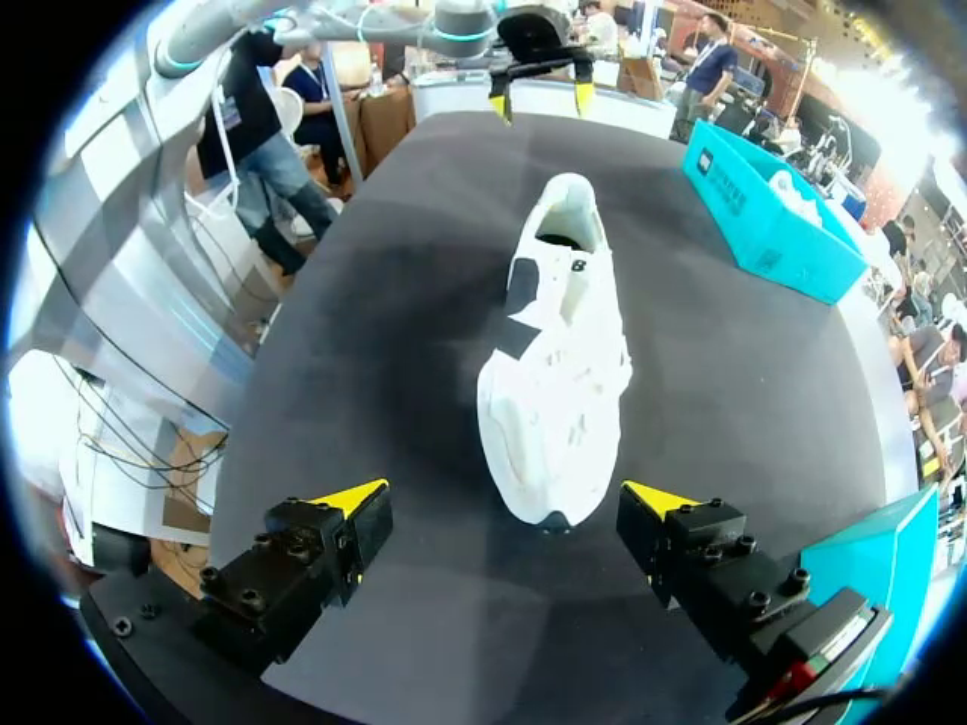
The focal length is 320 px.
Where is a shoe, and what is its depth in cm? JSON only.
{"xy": [555, 376], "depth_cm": 20.2}
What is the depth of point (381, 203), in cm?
42.7
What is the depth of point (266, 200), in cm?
91.7
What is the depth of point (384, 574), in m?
0.20
